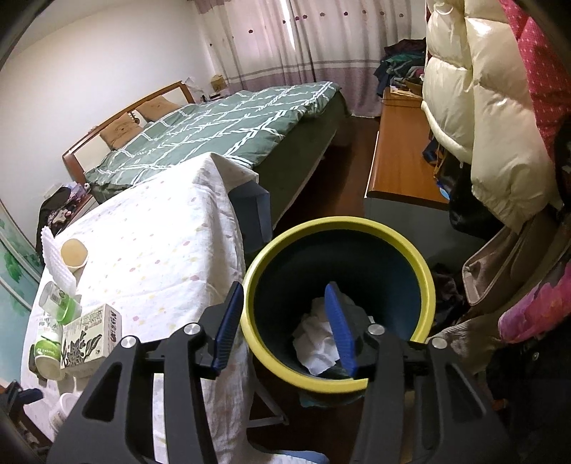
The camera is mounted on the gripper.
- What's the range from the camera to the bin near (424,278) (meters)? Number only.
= 0.22
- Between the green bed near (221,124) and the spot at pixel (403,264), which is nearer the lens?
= spot at pixel (403,264)
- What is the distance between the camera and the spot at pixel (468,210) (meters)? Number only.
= 0.27
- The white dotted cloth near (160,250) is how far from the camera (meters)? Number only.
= 0.27
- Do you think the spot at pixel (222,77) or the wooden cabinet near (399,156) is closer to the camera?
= wooden cabinet near (399,156)
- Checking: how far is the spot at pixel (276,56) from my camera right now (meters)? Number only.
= 2.21
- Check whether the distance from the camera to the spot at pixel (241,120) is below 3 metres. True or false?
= True
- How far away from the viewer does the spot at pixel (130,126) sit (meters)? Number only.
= 1.79
